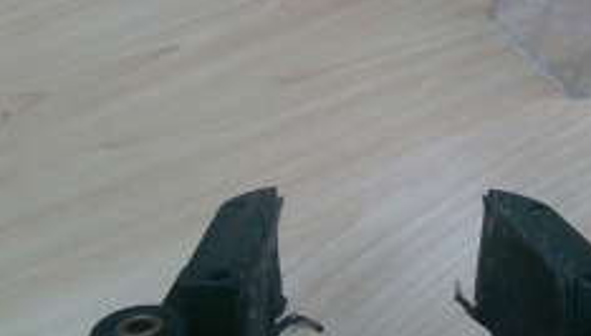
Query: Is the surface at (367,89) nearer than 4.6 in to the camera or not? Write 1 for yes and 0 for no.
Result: 0
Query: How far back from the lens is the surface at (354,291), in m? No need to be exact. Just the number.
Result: 0.21
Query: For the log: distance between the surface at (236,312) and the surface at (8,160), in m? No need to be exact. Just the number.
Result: 0.23
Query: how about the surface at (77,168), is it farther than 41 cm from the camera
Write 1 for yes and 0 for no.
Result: 0
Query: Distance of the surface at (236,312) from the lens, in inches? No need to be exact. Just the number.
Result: 3
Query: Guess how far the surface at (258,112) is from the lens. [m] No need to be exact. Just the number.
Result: 0.28
